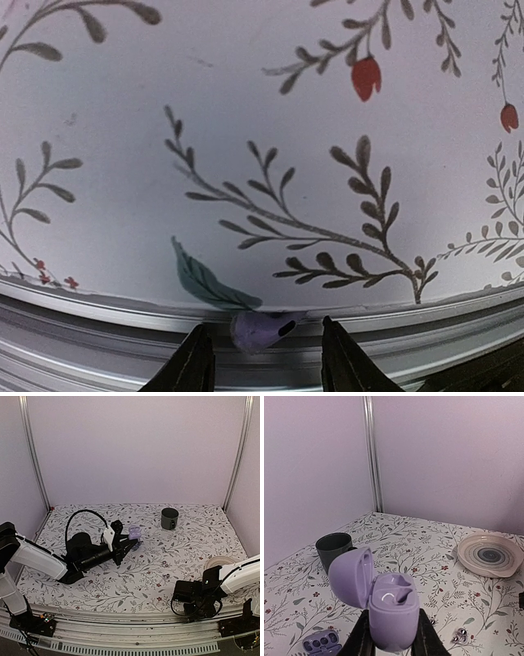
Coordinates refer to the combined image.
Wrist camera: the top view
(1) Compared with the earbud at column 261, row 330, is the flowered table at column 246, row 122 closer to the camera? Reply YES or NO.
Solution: YES
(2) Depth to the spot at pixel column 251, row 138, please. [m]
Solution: 0.049 meters
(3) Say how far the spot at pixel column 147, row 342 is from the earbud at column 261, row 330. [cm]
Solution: 4.8 centimeters
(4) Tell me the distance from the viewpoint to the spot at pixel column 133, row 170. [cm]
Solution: 5.0 centimeters
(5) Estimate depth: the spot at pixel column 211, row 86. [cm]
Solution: 4.4 centimeters
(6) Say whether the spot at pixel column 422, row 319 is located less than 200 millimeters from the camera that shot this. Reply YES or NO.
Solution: YES
